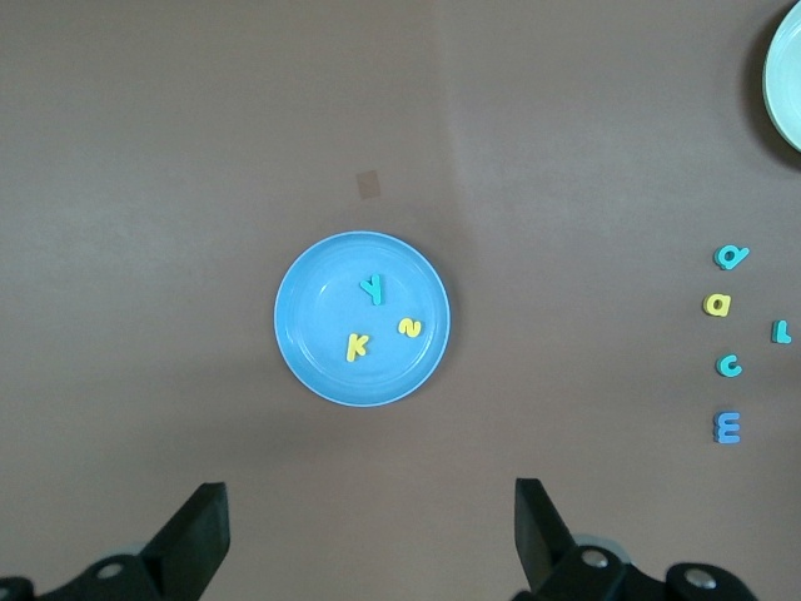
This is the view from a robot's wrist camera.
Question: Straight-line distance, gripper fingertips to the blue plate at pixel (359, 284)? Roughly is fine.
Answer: about 16 inches

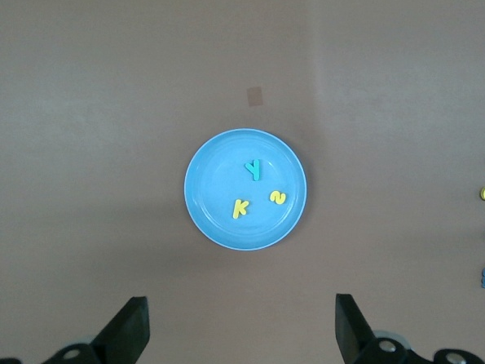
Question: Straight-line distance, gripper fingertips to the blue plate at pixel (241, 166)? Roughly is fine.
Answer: about 15 inches

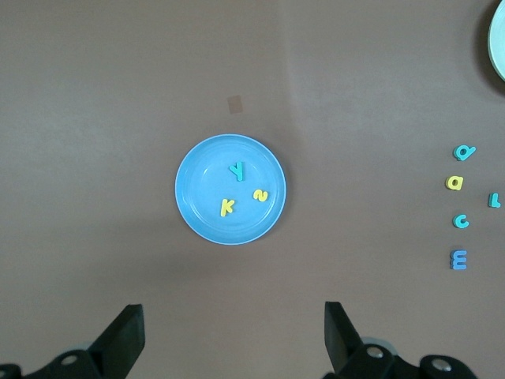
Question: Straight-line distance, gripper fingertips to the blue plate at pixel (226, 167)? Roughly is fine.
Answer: about 16 inches

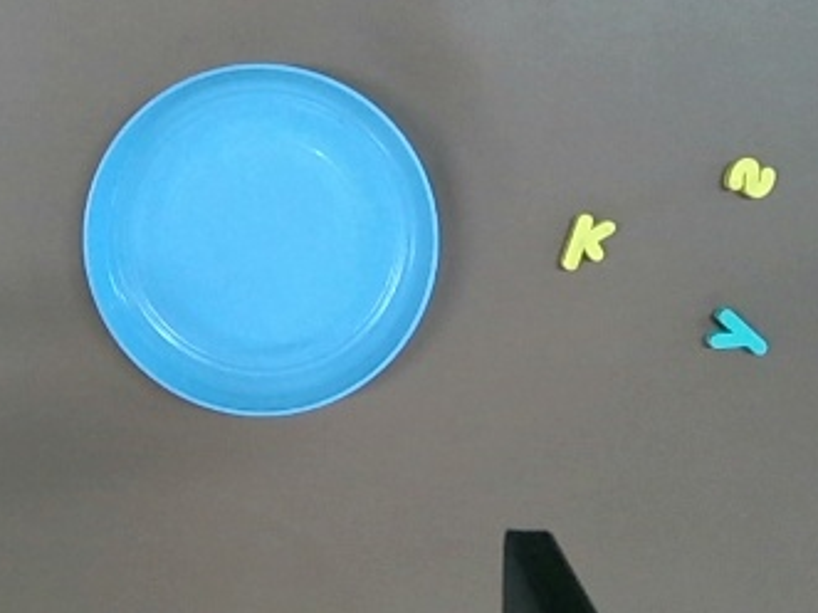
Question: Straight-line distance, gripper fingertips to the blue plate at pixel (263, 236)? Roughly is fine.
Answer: about 15 inches

